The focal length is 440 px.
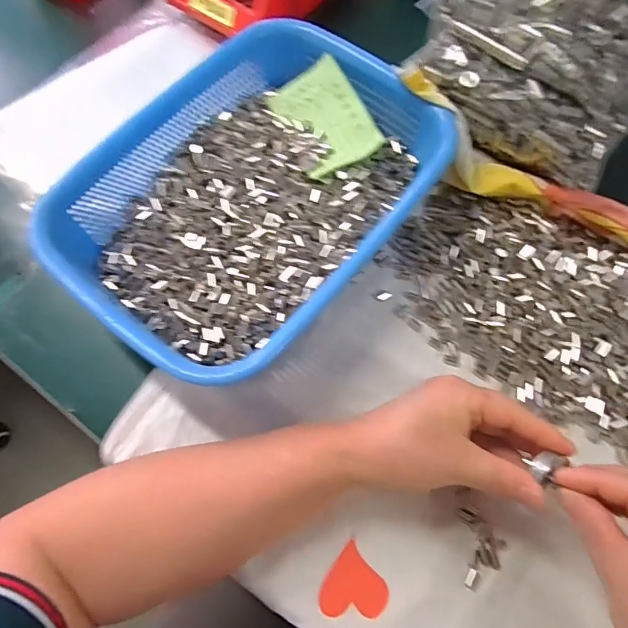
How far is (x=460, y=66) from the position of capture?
12.94 inches

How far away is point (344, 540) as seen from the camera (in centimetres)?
28.8

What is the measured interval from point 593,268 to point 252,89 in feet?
1.047

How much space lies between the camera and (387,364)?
340 mm

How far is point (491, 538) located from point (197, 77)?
40.9 centimetres

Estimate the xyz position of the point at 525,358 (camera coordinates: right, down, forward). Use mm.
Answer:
(161, 34, 331)

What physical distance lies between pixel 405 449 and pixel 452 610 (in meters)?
0.121

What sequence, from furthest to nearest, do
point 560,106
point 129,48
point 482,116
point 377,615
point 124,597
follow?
1. point 129,48
2. point 482,116
3. point 560,106
4. point 377,615
5. point 124,597

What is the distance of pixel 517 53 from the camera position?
306 mm

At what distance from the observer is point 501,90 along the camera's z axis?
31.6 centimetres

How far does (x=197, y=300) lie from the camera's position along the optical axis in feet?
1.086

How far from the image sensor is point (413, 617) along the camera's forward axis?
272mm

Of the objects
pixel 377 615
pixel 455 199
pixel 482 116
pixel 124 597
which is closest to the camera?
pixel 124 597

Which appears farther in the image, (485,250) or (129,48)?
(129,48)

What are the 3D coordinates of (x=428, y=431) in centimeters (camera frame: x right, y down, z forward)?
(6.7, 6.9, 25.1)

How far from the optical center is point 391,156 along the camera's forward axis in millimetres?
380

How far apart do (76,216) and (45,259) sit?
0.056 meters

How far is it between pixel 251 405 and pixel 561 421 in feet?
0.754

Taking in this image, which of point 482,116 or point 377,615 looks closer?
point 377,615

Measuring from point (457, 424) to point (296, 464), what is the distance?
97 mm

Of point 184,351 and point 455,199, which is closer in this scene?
point 184,351

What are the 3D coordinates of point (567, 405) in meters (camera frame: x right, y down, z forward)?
(0.187, 0.068, 0.318)

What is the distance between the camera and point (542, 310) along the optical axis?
0.340m
